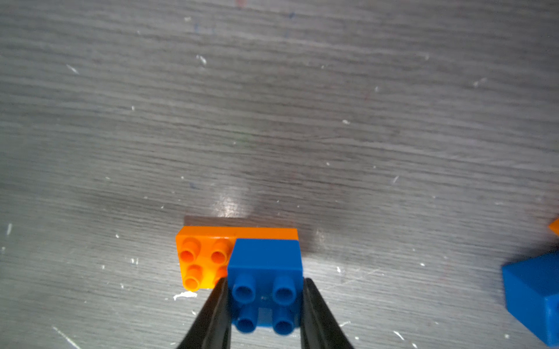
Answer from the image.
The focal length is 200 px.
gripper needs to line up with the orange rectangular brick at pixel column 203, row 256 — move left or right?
left
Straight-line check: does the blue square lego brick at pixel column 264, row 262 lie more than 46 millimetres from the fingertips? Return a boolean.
false
